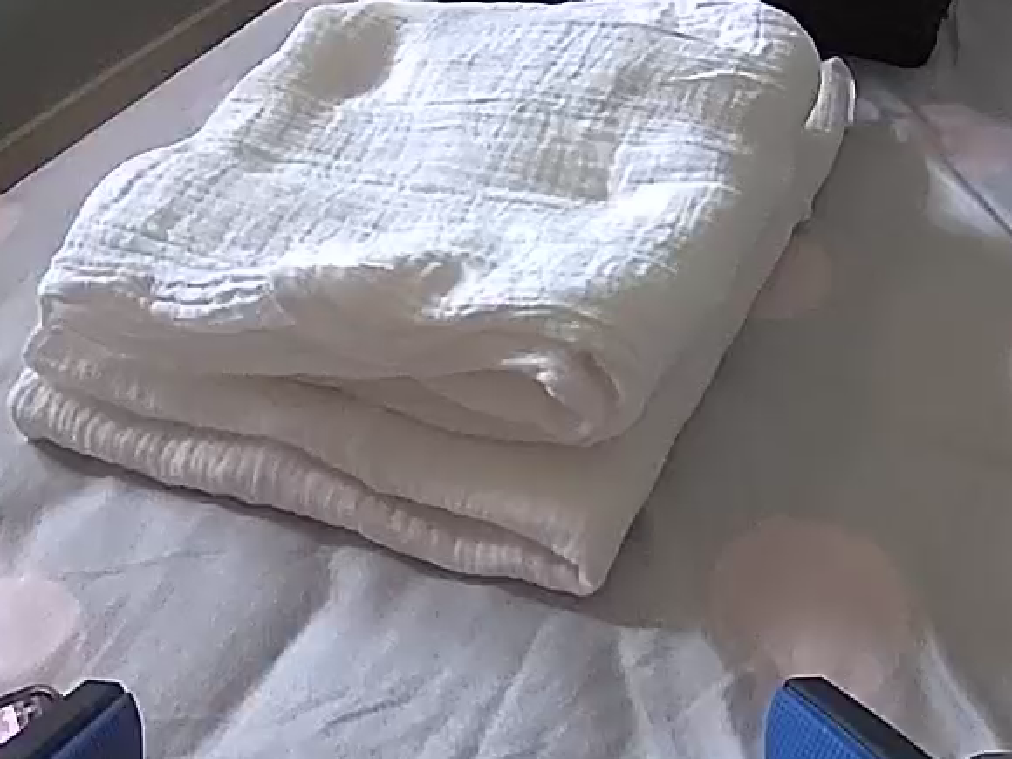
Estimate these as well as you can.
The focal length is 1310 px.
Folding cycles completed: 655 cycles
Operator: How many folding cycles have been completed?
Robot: 655 cycles
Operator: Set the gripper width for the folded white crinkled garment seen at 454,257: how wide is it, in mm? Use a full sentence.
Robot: For the folded white crinkled garment seen at 454,257, the width is 236mm.
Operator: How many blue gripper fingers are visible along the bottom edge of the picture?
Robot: Two blue gripper fingers are visible.
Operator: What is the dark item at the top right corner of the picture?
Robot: A black object, only partly visible
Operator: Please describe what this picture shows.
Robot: The picture shows a folded white crinkled cloth resting on a pale sheet with pink spots, with the blue tips of a gripper at the bottom corners.
